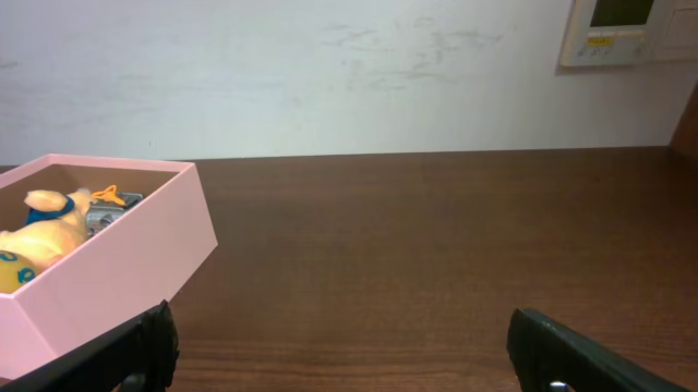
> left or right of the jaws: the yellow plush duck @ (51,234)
Left.
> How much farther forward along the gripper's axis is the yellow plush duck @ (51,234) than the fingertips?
0.211 m.
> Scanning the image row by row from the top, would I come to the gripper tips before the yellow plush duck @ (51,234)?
No.
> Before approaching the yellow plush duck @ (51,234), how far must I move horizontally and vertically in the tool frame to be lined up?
0.279 m to the left; 0.101 m down.
